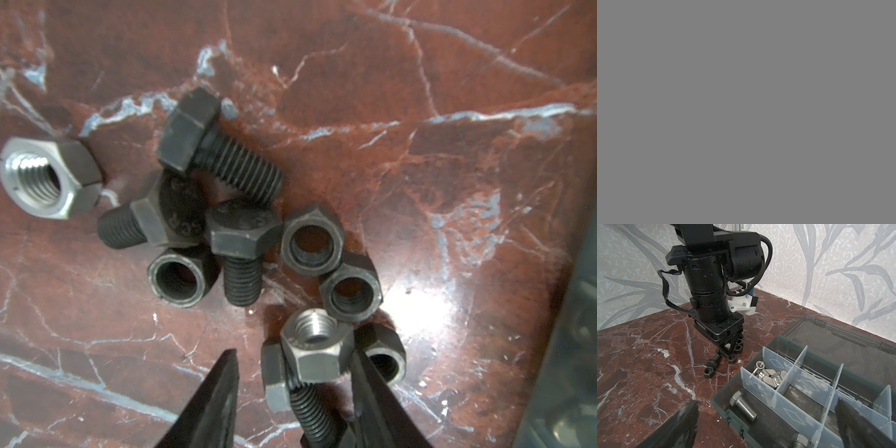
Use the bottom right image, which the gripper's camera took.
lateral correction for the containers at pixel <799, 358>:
right
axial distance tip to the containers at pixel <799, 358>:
0.159 m
